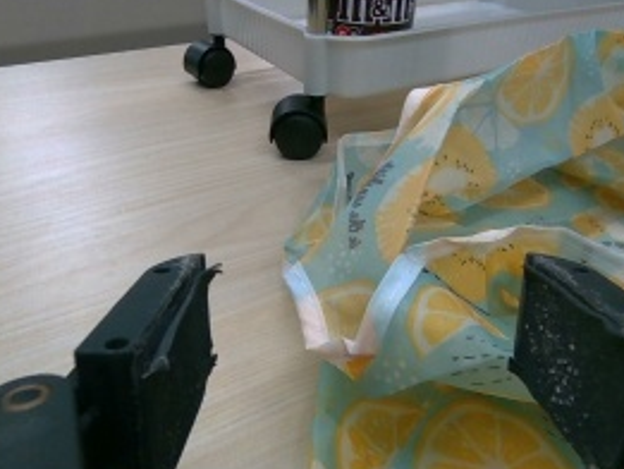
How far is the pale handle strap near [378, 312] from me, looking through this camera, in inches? Its depth is about 6.0 inches.
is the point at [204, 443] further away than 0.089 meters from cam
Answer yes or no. Yes.
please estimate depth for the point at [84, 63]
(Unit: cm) 49.4 centimeters or so.
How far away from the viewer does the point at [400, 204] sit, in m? 0.176 meters from the camera.
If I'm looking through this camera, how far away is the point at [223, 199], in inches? It's about 11.8 inches away.
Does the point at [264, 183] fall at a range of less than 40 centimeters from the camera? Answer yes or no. Yes.
